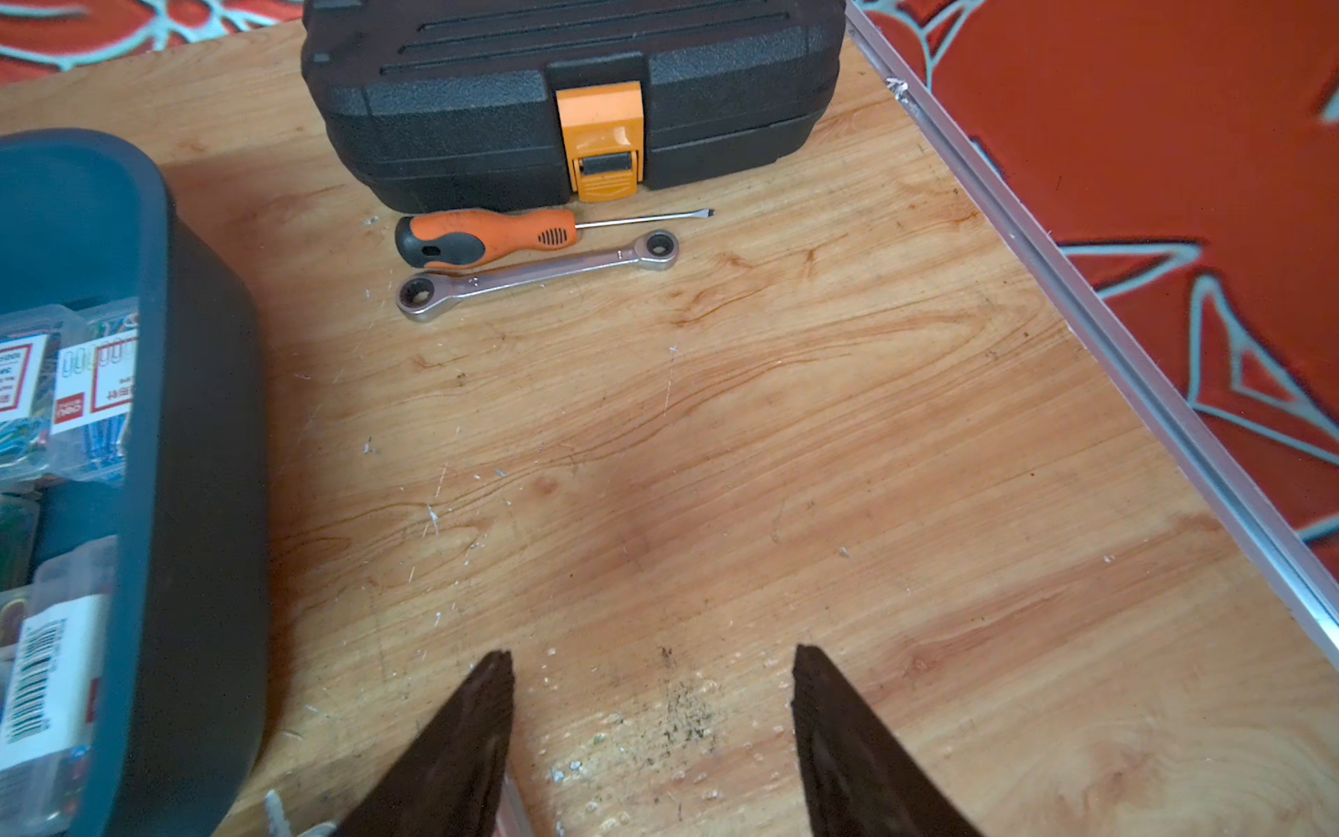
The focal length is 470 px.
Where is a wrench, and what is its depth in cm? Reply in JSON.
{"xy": [535, 276], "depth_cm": 23.3}
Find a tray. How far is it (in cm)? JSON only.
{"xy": [202, 435], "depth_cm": 15.0}
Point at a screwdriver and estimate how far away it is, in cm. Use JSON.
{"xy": [487, 236], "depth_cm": 22.3}
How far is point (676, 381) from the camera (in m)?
0.22
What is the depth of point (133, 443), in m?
0.13
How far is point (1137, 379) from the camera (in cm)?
25.1
